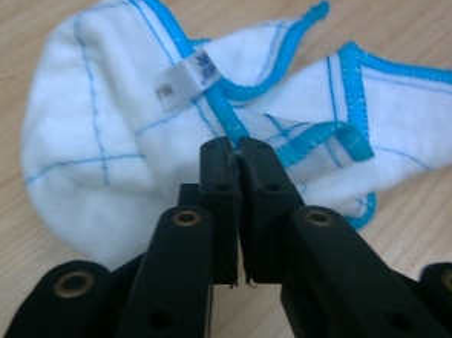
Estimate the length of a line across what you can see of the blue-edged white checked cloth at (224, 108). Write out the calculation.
True span ~ 17.9 cm
Edge pixels: (23, 144), (448, 70)
Apparent span = sqrt((448 - 23)**2 + (144 - 70)**2) = 431 px
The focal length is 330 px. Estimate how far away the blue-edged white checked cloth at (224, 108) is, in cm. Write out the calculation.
Distance = focal length * true span / apparent span = 330 * 17.9 / 431 = 13.7 cm
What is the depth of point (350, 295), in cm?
5.1
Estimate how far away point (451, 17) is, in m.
0.182
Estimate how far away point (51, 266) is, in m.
0.139
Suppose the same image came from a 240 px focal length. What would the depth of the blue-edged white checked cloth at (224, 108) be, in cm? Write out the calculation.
Distance = focal length * true span / apparent span = 240 * 17.9 / 431 = 10.0 cm
